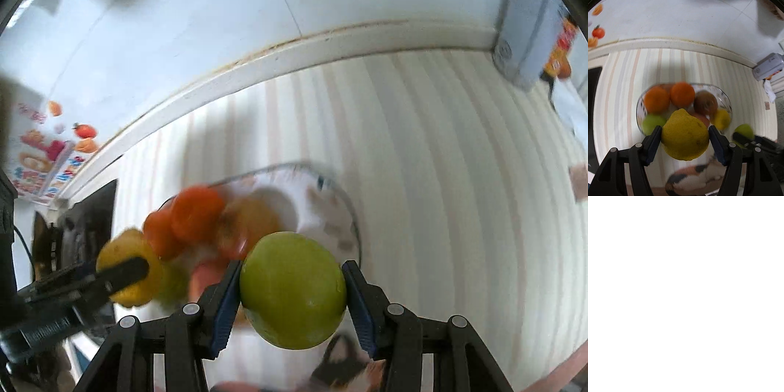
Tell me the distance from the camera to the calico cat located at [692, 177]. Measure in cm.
~20.6 centimetres
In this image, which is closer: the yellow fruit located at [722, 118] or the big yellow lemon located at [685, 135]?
the big yellow lemon
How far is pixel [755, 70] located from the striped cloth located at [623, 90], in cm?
~61.3 centimetres
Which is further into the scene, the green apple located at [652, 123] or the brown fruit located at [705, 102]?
the brown fruit
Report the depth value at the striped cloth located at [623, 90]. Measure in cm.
~23.0 centimetres
